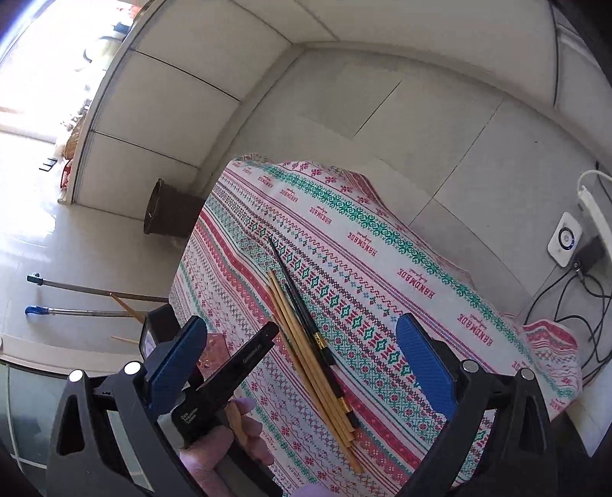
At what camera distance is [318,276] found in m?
0.27

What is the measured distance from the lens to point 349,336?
23.4cm

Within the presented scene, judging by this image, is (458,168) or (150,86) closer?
(458,168)

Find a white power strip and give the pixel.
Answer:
[594, 208]

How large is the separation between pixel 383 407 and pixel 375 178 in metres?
0.49

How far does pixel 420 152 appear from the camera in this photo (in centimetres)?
46.4

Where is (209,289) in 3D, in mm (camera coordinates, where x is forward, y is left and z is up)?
(427, 180, -72)

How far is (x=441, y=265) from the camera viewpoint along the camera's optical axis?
0.20 metres

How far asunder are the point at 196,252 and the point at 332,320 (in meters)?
0.38

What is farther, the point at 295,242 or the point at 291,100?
the point at 291,100

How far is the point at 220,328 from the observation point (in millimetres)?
398

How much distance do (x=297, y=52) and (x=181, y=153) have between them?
0.78 meters

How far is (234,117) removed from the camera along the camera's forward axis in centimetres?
99.7

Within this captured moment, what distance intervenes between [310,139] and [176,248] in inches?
34.65

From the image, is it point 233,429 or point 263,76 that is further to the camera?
point 263,76

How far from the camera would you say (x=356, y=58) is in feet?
2.11

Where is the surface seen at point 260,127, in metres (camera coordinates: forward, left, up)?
(0.954, 0.188, 0.568)

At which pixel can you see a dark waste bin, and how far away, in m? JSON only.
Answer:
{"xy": [168, 208], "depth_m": 0.879}

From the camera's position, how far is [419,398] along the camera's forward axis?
16.8 cm
